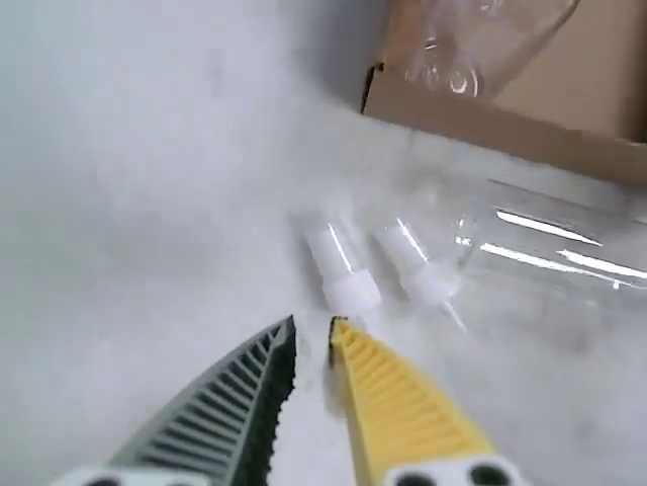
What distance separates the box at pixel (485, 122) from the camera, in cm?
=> 18.7 cm
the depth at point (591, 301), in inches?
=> 8.4 in
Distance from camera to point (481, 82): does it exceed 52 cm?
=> Nope
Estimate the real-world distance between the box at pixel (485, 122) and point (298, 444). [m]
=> 0.159 m
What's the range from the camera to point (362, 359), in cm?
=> 11.6 cm
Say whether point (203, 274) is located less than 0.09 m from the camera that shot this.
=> Nope
